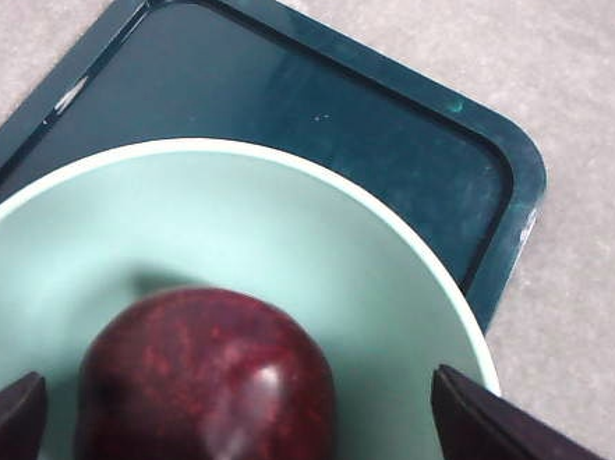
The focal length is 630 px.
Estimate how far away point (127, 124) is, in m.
0.215
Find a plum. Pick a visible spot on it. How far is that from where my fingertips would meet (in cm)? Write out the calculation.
Where the fingertips would meet: at (247, 387), depth ≈ 12.3 cm
Plum: at (205, 427), depth ≈ 12.3 cm
Forward = object depth - fingertip depth = 12.3 - 12.3 = 0.0 cm
Right of the fingertips ≈ -0.8 cm
Down from the fingertips ≈ 0.8 cm
Straight-line distance = √(forward² + right² + down²) = √(0.0² + (-0.8)² + 0.8²) = 1.1 cm
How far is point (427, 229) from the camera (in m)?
0.207
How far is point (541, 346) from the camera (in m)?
0.198
